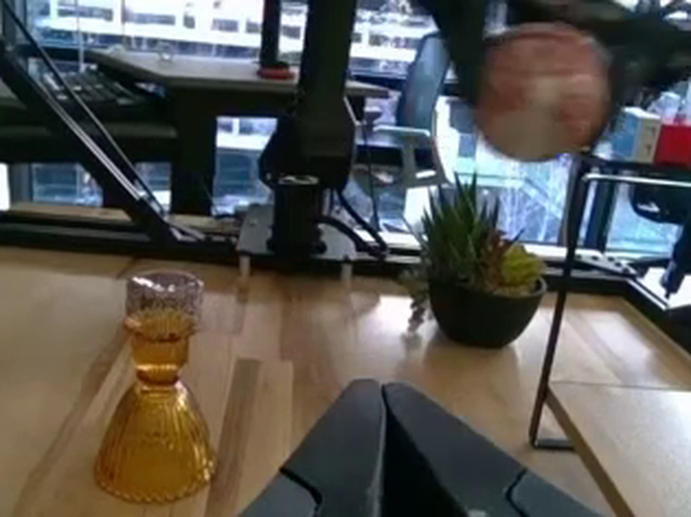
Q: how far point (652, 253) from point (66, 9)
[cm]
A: Around 305 cm.
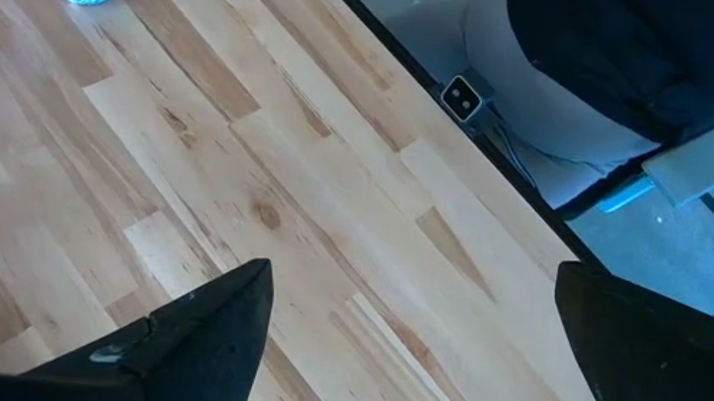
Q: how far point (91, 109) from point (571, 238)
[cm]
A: Around 52 cm.
